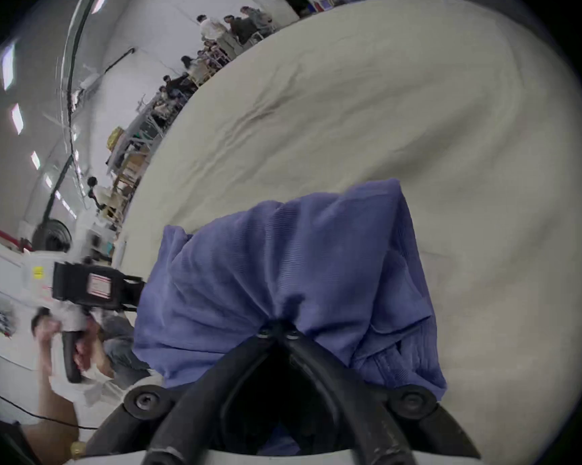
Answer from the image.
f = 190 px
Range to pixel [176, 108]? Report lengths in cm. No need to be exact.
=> I'd say 489cm.
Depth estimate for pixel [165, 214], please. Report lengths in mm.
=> 326mm or so.
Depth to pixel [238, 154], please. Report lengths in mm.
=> 230mm.
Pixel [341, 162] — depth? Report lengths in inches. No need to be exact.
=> Approximately 5in.
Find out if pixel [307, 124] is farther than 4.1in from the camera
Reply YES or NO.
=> YES
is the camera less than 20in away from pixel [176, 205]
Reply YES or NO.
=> YES
